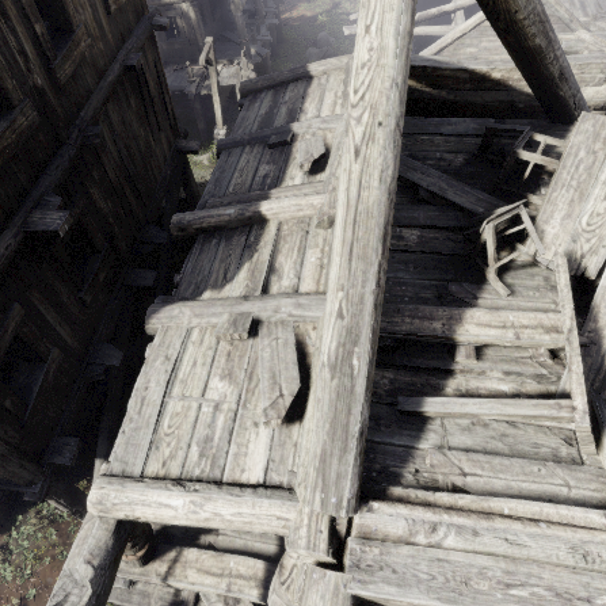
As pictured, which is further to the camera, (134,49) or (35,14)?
(134,49)

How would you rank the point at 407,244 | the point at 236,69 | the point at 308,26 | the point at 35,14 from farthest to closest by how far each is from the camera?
1. the point at 308,26
2. the point at 236,69
3. the point at 35,14
4. the point at 407,244

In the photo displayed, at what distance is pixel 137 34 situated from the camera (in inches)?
359

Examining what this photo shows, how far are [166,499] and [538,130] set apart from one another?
6846mm

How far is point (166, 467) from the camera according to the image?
4.05m

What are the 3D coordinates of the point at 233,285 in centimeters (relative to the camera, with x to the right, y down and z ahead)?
(-89, -20, 547)

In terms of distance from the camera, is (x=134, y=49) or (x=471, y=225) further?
(x=134, y=49)

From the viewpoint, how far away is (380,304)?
11.6ft

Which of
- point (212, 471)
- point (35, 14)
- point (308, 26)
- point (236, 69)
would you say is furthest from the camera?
point (308, 26)

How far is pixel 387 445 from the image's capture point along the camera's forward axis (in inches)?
157

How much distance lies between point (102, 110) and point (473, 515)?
27.2 ft

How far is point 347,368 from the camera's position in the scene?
3374mm

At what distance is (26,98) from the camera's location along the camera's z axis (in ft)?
19.6

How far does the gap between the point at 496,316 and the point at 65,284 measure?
20.9 ft

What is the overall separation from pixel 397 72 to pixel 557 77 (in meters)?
3.72

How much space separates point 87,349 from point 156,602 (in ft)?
14.4

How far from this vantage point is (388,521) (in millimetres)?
3346

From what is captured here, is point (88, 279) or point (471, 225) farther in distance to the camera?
point (88, 279)

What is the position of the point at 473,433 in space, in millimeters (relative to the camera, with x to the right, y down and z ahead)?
(1566, 1228, 4090)

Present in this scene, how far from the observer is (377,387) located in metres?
4.38

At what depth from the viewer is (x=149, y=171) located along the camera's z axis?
10.1m

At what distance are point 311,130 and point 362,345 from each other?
5.38m

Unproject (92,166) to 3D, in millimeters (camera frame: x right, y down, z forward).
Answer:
(-3751, -2396, 7661)
